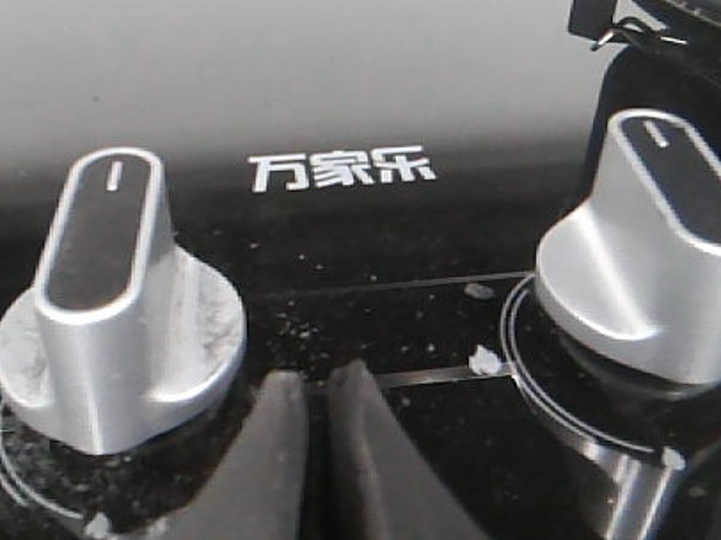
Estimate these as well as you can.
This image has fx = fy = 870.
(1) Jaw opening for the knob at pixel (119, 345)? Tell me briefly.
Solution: That'd be about 0.037 m.
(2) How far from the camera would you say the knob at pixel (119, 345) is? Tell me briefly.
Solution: 0.129 m from the camera.
